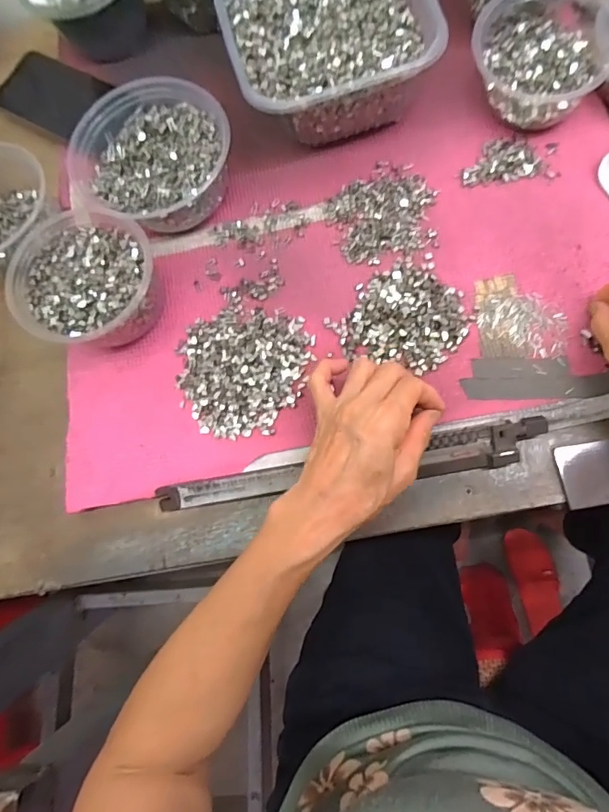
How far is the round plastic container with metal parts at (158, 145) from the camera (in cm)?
41.8
